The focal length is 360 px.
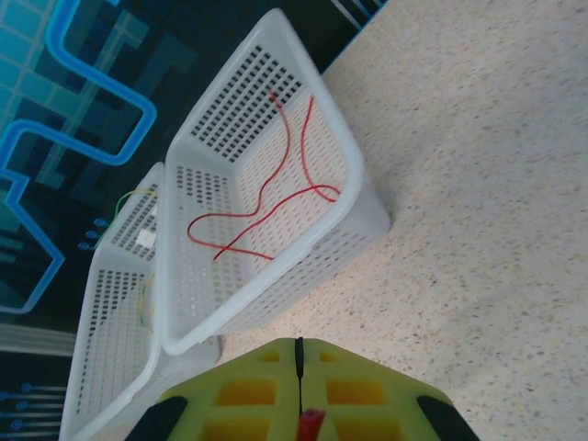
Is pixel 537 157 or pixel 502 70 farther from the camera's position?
pixel 502 70

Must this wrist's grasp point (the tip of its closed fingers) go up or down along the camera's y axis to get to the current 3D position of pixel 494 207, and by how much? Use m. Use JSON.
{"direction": "up", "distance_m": 0.047}

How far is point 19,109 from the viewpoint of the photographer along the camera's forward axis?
0.475 m

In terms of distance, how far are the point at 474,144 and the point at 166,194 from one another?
1.219ft

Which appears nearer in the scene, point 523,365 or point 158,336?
point 523,365

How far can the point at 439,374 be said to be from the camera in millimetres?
253

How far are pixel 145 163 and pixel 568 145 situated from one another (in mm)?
542

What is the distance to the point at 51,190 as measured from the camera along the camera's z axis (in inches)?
22.59

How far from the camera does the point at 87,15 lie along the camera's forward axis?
0.415m

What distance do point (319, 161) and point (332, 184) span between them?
4.5 centimetres

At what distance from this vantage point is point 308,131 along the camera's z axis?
0.463 metres

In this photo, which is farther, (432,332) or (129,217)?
(129,217)

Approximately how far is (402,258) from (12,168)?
0.573 meters

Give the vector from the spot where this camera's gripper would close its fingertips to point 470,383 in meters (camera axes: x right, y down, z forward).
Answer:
(0.115, 0.071, 0.144)

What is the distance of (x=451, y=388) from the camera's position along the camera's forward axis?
245mm

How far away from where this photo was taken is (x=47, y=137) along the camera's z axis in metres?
0.509

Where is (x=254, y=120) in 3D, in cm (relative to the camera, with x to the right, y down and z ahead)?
(-5.9, -15.1, 52.5)

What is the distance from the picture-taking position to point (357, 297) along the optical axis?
12.92 inches

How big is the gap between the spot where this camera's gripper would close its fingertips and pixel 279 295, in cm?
23.8

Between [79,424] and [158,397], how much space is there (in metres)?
0.132

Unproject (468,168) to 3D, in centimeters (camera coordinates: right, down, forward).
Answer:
(14.1, -4.5, 29.1)

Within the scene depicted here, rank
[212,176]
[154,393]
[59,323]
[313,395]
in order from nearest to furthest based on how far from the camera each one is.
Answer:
1. [313,395]
2. [154,393]
3. [212,176]
4. [59,323]

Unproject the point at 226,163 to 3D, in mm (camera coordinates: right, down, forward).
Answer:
(-108, -95, 565)

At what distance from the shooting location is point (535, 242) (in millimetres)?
238

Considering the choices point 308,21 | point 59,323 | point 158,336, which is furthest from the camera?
point 59,323

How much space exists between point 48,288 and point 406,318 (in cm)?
75.1

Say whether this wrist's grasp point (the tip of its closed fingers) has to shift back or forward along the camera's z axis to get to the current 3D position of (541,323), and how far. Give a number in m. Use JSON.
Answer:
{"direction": "forward", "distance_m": 0.127}
